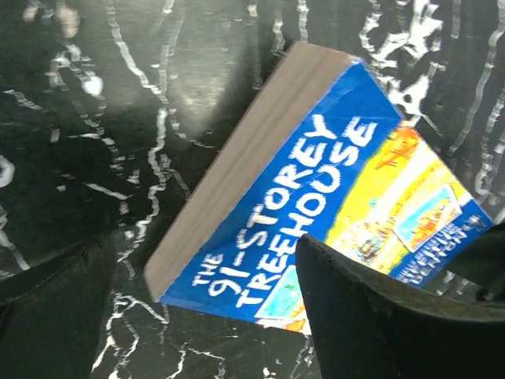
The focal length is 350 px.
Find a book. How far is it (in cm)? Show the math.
Pixel: (326, 171)
Edges: (194, 309), (405, 123)
Size in the image = √((405 − 194)² + (309 − 123)²) = 281 px
Actual size ≈ 13.2 cm
Distance from the camera = focal length × actual size / size in the image = 350 × 13.2 / 281 = 16.4 cm
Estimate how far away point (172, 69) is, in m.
0.136
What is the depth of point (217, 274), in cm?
16.4
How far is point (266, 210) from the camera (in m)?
0.154
